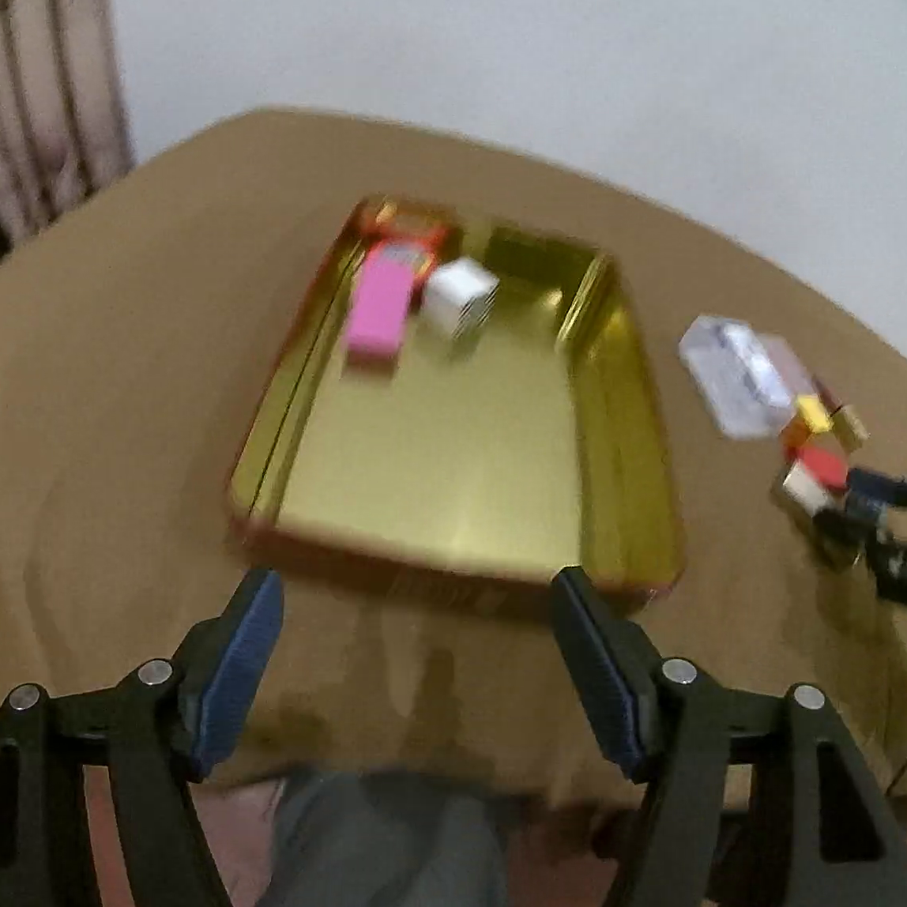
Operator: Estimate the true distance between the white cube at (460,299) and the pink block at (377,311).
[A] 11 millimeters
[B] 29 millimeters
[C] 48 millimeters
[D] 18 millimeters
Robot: C
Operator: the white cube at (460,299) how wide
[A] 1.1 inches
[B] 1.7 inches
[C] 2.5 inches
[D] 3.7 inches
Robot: B
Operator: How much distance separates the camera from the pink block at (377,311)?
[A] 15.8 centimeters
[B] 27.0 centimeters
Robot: B
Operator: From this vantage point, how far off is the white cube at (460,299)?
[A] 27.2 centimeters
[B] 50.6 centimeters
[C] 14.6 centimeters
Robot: A
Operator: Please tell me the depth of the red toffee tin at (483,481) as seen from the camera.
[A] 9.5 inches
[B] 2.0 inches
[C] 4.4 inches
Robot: A
